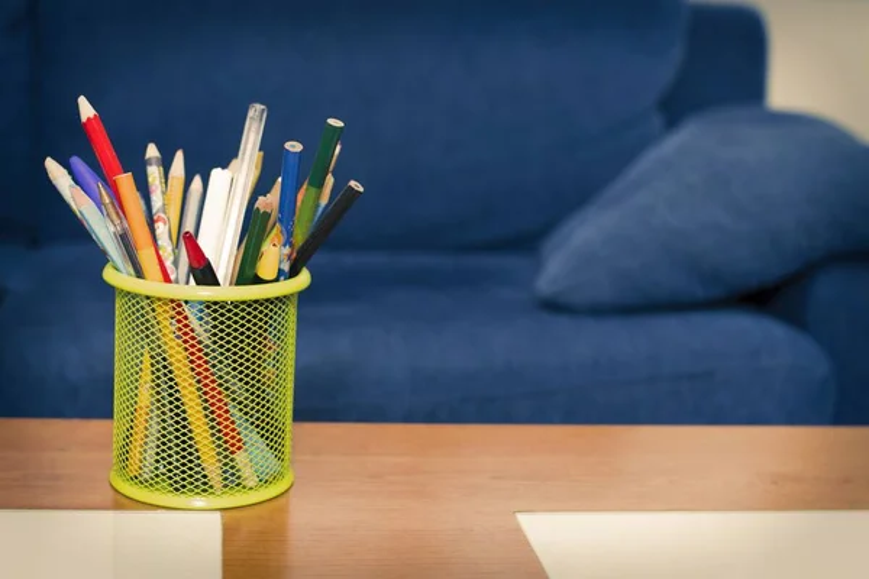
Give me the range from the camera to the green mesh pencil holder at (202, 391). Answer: 930 mm.
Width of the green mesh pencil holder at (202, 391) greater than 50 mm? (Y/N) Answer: Y.
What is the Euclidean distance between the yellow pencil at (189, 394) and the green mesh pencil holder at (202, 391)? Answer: 6 mm.
